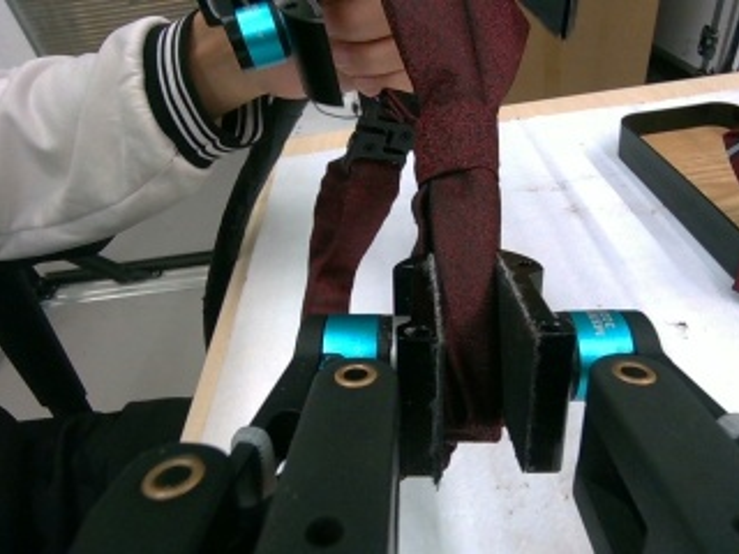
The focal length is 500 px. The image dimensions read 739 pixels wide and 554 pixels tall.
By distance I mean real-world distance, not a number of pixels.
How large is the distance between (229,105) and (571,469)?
26.9cm

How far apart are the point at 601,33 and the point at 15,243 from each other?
1.895 meters

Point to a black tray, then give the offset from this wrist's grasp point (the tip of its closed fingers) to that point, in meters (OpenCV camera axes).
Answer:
(670,174), offset (0.190, -0.077, 0.218)

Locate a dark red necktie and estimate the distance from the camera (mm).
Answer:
(453, 231), 100 mm

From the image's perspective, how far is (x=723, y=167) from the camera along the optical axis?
0.358 metres

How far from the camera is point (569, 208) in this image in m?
0.363

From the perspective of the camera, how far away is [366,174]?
175 millimetres

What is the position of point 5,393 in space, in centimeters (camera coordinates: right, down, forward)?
(-84.8, 27.4, 124.6)

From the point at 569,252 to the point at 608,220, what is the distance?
0.158 feet

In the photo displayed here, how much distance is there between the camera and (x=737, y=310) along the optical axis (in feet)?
0.854

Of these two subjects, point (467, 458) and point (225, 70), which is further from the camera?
point (225, 70)

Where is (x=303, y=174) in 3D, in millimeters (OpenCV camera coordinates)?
(-61, -97, 480)

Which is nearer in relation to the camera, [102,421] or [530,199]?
[530,199]

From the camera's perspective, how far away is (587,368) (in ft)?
0.261

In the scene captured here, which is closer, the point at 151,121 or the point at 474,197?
the point at 474,197

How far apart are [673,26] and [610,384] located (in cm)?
259.7

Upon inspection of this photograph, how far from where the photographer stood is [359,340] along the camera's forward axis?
89 mm

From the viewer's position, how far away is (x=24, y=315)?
1.525 ft

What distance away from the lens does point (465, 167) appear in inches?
3.80
